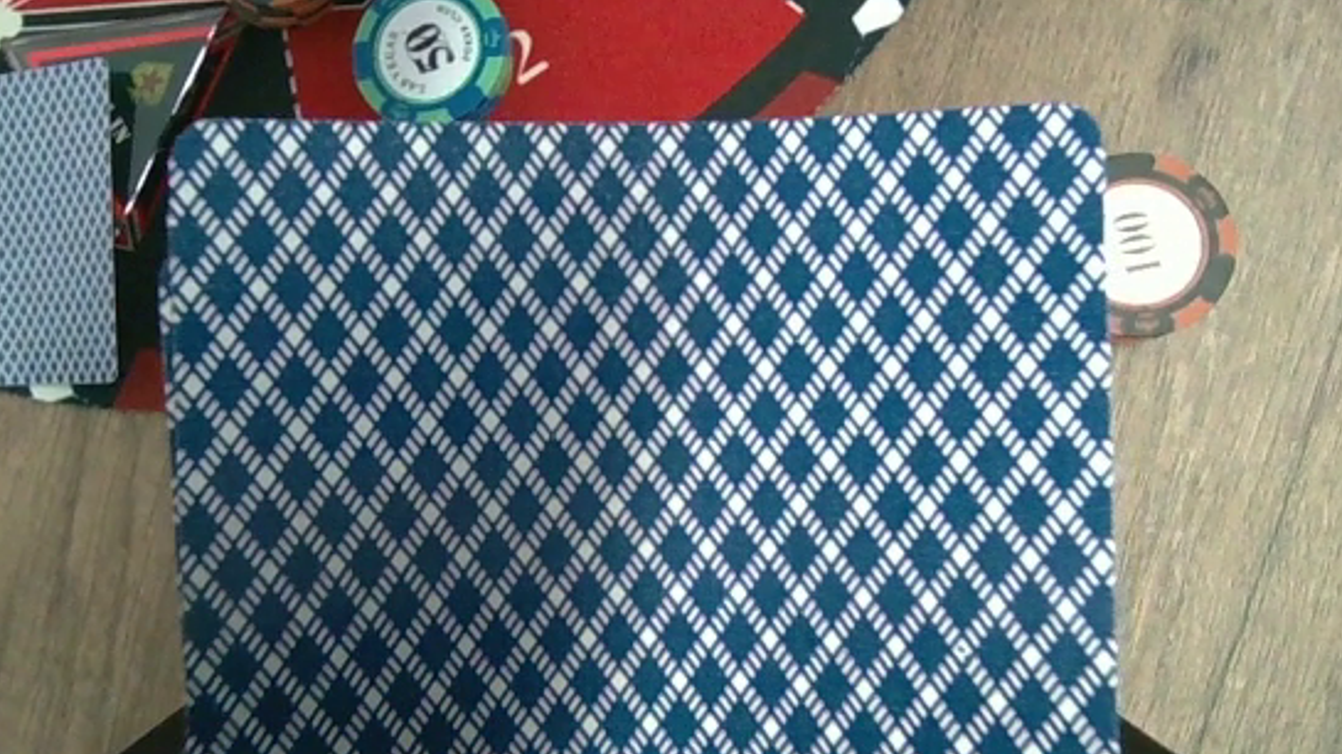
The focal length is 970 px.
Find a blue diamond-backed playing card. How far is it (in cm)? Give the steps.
Pixel: (641, 479)
Endpoints: (177, 530), (1108, 512)
Size in pixels = √((1108 − 177)² + (530 − 512)²) = 931 px
Actual size ≈ 5.9 cm
Distance from the camera = focal length × actual size ÷ size in pixels = 970 × 5.9 ÷ 931 = 6.1 cm
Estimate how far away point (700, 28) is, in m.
0.24
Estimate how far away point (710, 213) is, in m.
0.06
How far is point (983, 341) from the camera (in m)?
0.06
